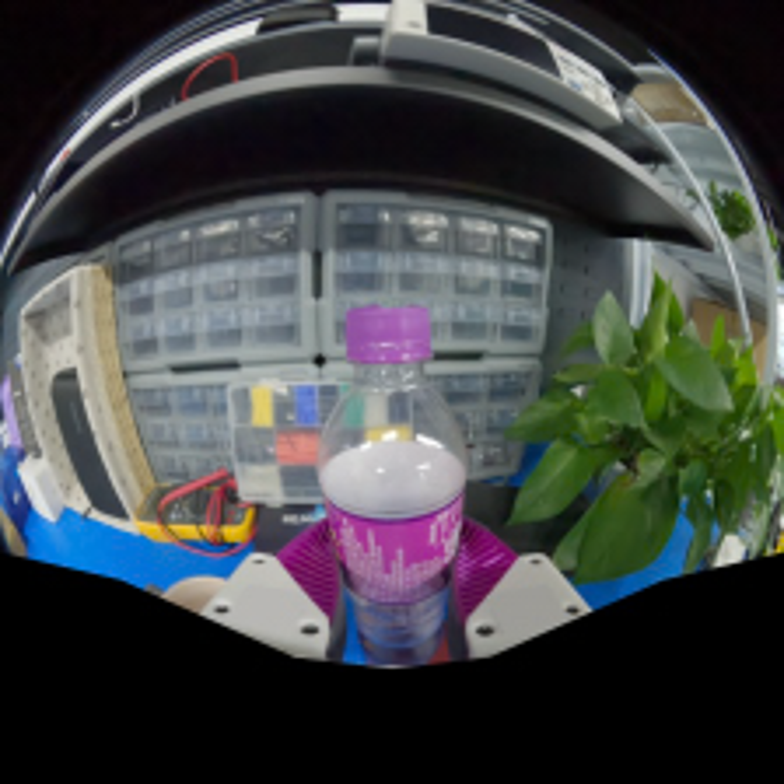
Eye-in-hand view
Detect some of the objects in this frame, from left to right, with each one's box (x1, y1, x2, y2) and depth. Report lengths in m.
clear plastic organizer box: [112, 192, 318, 371]; 0.277 m
clear plastic organizer box: [126, 364, 318, 483]; 0.325 m
yellow multimeter: [133, 486, 256, 542]; 0.277 m
clear plastic organizer box: [228, 378, 350, 504]; 0.293 m
clear plastic organizer box: [318, 192, 553, 357]; 0.325 m
clear plastic organizer box: [322, 357, 542, 480]; 0.384 m

